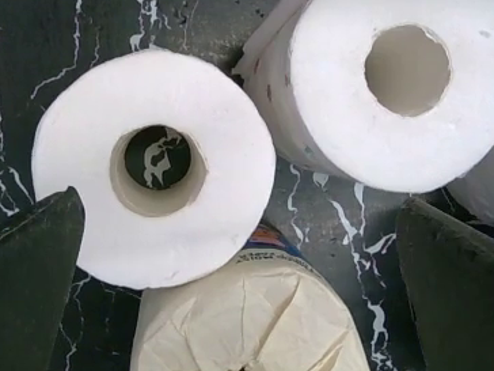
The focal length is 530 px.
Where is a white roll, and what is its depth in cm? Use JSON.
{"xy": [154, 167], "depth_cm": 33.0}
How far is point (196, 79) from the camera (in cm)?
23.2
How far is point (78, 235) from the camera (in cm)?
14.6
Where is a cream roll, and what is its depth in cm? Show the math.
Pixel: (250, 368)
Edge pixels: (133, 344), (360, 344)
Size in pixels = 360 - 133 = 227 px
True size: about 9.8 cm
Distance from the camera = focal length * true size / size in pixels = 530 * 9.8 / 227 = 22.9 cm
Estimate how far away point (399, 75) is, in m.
0.252
